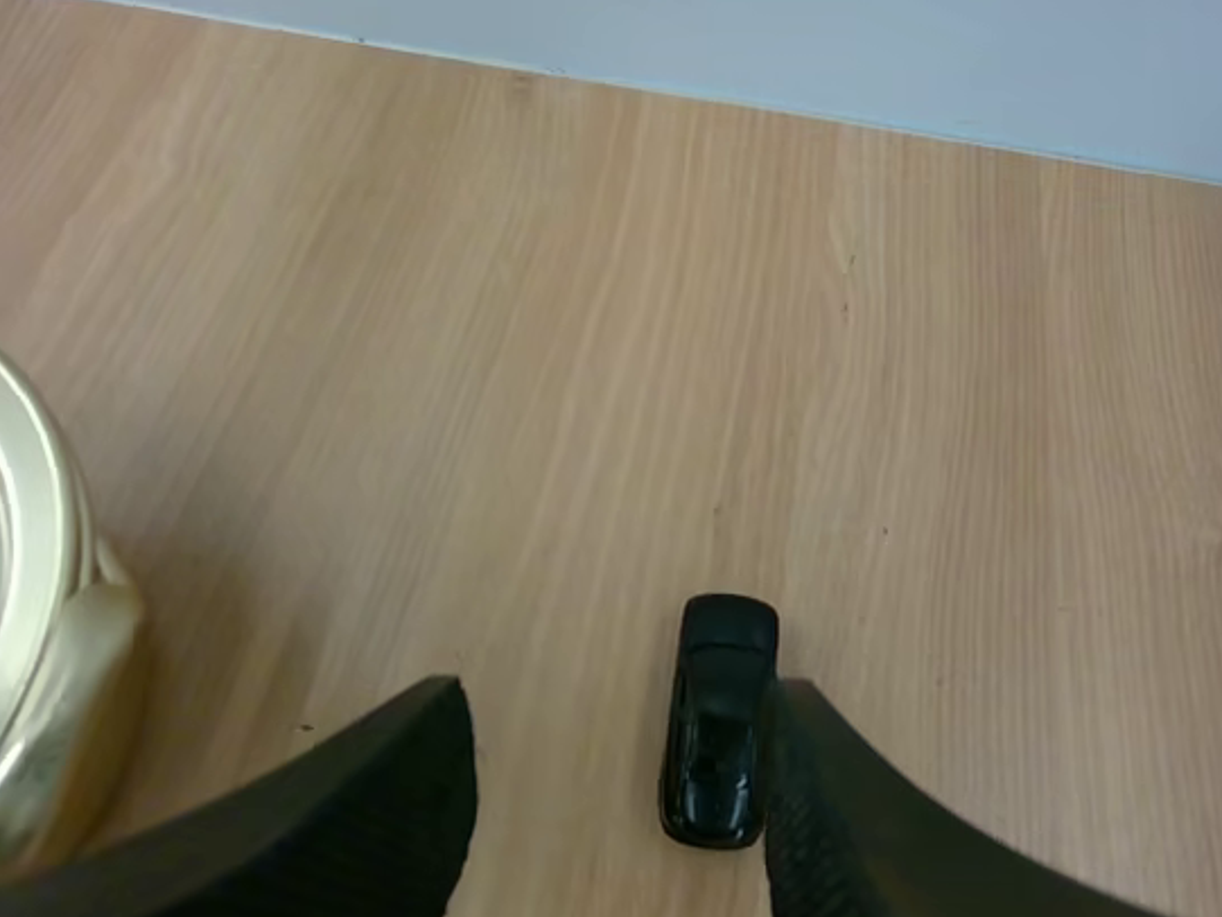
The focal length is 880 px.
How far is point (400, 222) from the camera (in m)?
0.319
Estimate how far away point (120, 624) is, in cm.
16.0
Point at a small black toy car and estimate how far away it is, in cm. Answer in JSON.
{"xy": [714, 771], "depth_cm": 21.8}
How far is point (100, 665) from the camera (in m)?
0.153
